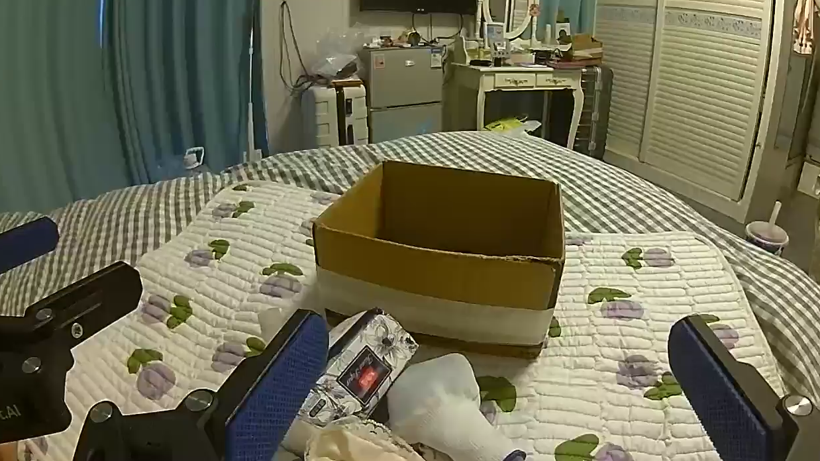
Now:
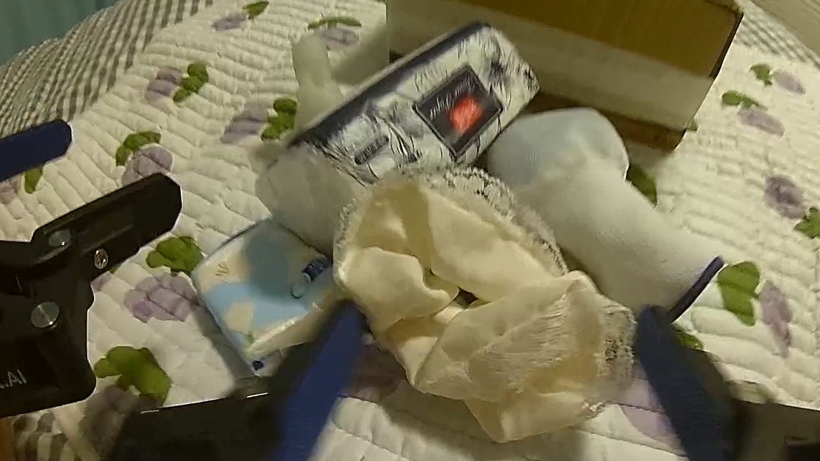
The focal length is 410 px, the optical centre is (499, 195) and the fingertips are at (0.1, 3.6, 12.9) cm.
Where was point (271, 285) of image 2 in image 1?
out of view
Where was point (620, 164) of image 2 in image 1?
[469, 395]
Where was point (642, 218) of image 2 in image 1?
[472, 434]
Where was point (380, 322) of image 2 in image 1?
out of view
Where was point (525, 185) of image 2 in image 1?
[404, 418]
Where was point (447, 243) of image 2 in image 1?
[359, 456]
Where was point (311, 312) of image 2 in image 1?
out of view
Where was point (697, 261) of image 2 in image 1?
[502, 457]
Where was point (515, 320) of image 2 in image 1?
out of view
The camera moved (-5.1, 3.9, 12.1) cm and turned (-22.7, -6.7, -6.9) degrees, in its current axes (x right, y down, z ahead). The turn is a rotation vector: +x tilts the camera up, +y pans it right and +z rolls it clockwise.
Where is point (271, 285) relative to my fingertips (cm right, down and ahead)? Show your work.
Same point in image 1: out of view, so can't triangulate
Depth by eye ≈ 13.5 cm
Right of the camera ≈ -8.6 cm
Down from the camera ≈ 3.4 cm
From the fingertips = (right, down, depth) - fingertips = (-8.6, 3.4, 13.5) - (0.1, 3.6, 12.9) = (-8.7, -0.2, 0.6) cm
Between the fingers? no
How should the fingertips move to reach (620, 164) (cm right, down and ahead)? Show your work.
Same point in image 1: (469, 395)
Lens distortion: too large to triangulate
Depth by eye ≈ 17.3 cm
Right of the camera ≈ 5.3 cm
Down from the camera ≈ -1.4 cm
From the fingertips = (right, down, depth) - fingertips = (5.3, -1.4, 17.3) - (0.1, 3.6, 12.9) = (5.2, -5.0, 4.4) cm
Between the fingers? no
